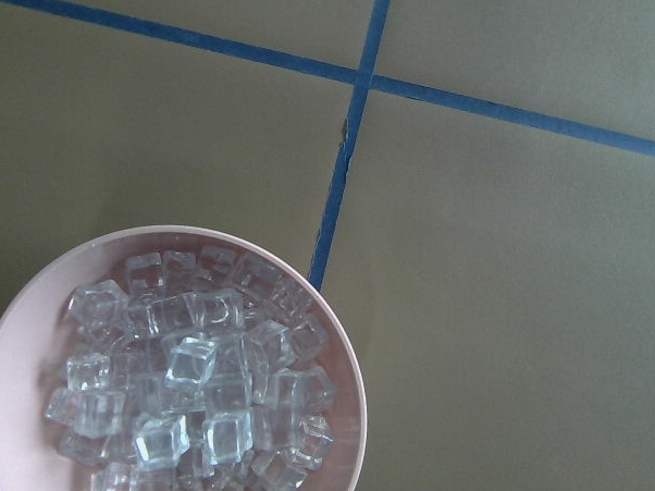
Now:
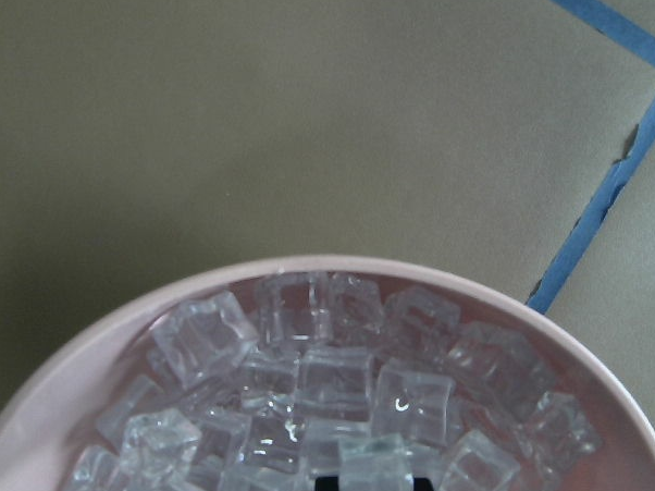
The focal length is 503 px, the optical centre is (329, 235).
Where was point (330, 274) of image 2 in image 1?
[160, 254]
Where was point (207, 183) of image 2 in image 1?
[101, 227]
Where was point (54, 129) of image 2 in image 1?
[6, 220]
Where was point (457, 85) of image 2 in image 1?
[230, 128]
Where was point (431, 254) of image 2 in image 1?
[247, 232]
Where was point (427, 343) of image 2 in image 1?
[221, 276]
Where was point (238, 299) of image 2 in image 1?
[113, 281]
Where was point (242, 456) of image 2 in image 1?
[136, 368]
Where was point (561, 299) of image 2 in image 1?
[338, 237]
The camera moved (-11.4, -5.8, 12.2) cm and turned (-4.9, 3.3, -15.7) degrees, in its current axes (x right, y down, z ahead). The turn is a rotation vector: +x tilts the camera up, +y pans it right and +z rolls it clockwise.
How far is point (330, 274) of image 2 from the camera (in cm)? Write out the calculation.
Same point in image 1: (160, 254)
Lens distortion: small
Without the rotation = (160, 254) rotated by (4.9, -3.3, 15.7) degrees = (134, 160)
Disparity in x = 134 - 330 = -196 px
Pixels from centre = 134 - 329 = -195 px
Depth = (focal length * move right - pixels from centre * move ahead) / disparity = (503 * (-11.4) - (-195) * 12.2) / (-196) = (-5734.2 - (-2379)) / (-196) = -3355.2 / (-196) = 17.1 cm
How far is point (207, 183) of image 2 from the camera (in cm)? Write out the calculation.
Same point in image 1: (101, 227)
Lens distortion: small
Without the rotation = (101, 227) rotated by (4.9, -3.3, 15.7) degrees = (80, 115)
Disparity in x = 80 - 207 = -127 px
Pixels from centre = 80 - 329 = -249 px
Depth = (focal length * move right - pixels from centre * move ahead) / disparity = (503 * (-11.4) - (-249) * 12.2) / (-127) = (-5734.2 - (-3037.8)) / (-127) = -2696.4 / (-127) = 21.2 cm
